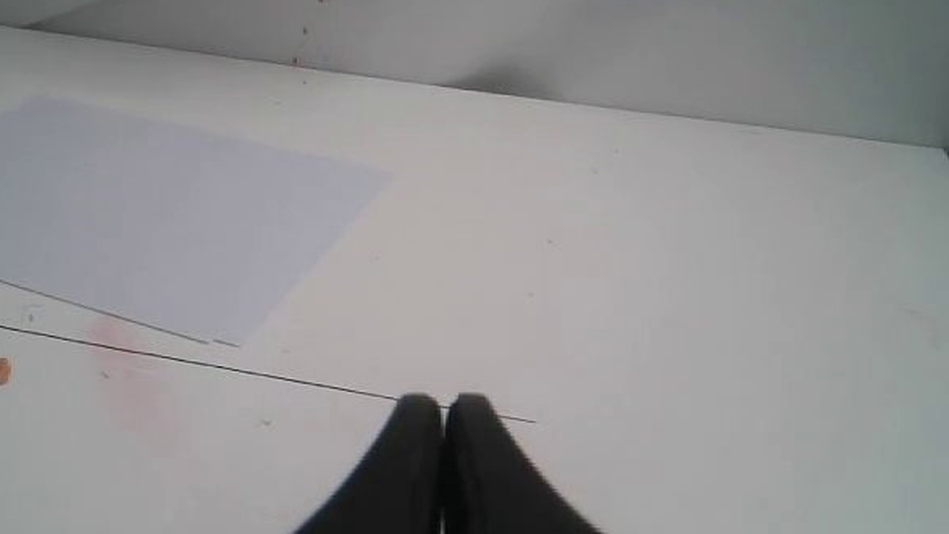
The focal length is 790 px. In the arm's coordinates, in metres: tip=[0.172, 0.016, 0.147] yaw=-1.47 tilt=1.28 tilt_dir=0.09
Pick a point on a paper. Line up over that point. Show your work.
Paper: pixel (125, 210)
Going straight down, the gripper lands: below the picture
Error right in the picture ≈ -0.182 m
Error up in the picture ≈ 0.350 m
Picture right, in the arm's axes = (cos(yaw), sin(yaw)) = (cos(-1.47), sin(-1.47)) = (0.101, -0.995)
Picture up, in the arm's axes = (-sin(yaw), cos(yaw)) = (0.995, 0.101)
Move = error right · picture right + error up · picture up = -0.182 · (0.101, -0.995) + 0.350 · (0.995, 0.101) = (0.330, 0.216) m
Goal = tip + move = (0.172, 0.016) + (0.330, 0.216) = (0.502, 0.232) m
Length of the move = √(0.330² + 0.216²) = 0.394 m
Lined up to begin with (within 0.02 m)? 0.394 ≥ 0.02, so no
